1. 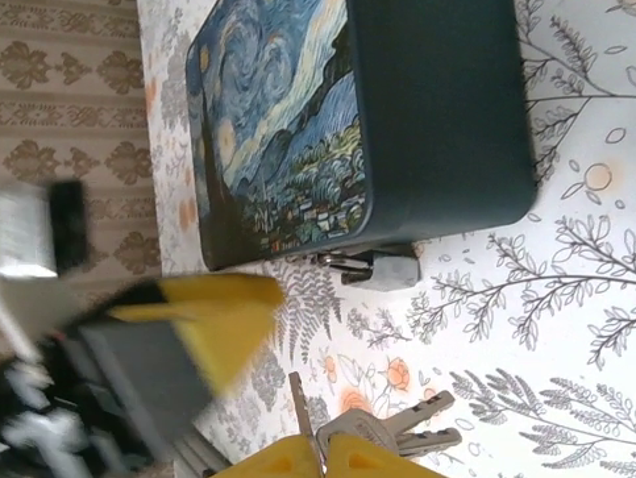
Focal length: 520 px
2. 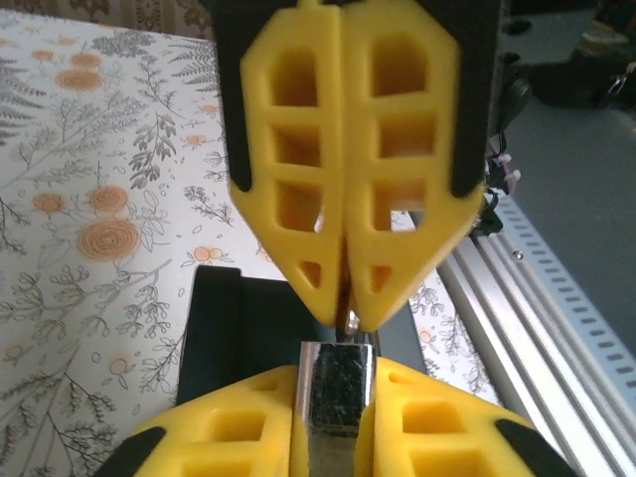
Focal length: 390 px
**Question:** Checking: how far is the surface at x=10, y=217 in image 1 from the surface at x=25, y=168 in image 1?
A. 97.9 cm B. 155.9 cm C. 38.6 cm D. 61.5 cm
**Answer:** D

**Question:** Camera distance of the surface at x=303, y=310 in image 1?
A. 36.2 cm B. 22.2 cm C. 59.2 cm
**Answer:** A

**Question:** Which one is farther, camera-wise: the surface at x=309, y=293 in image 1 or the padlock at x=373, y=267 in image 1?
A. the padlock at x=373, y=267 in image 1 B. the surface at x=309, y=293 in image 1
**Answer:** B

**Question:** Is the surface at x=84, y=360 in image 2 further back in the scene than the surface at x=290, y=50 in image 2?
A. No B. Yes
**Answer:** B

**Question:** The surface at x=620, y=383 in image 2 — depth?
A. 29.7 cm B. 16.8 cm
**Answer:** A

